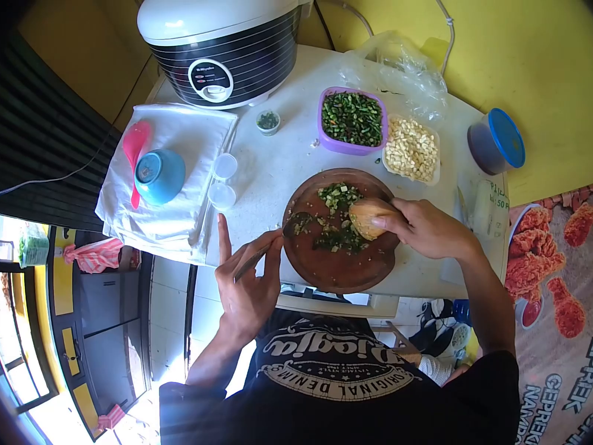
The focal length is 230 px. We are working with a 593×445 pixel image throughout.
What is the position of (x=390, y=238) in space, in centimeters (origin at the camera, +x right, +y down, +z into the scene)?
(15.6, 2.7, 35.6)

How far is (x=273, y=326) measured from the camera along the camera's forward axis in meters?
0.417

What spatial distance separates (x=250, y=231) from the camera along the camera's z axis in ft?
1.191

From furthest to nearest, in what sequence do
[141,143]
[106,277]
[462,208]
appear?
[106,277] → [462,208] → [141,143]

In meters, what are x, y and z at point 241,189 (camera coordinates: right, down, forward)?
(-0.091, -0.055, 0.368)

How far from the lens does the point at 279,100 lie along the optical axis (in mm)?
389

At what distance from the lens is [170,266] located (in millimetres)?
1345

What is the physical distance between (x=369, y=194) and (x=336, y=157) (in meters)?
0.088

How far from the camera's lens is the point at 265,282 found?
24.9cm

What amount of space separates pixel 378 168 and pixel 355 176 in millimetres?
68

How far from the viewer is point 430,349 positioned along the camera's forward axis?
123.8 cm

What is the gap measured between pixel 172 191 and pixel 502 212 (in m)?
0.644

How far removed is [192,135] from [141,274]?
1.103 meters

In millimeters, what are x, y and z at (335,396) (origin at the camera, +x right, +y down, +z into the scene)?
(38, 180, 183)

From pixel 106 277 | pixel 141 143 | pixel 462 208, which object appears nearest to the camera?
pixel 141 143

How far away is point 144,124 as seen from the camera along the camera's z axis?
14.16 inches

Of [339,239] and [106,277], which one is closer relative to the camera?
[339,239]

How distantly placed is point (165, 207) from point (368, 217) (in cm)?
33.4

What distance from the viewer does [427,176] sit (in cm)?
35.7

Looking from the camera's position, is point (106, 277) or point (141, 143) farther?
point (106, 277)

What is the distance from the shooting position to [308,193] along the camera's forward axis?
0.352m

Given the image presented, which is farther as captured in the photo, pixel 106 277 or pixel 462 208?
pixel 106 277

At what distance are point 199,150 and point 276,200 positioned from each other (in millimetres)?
166
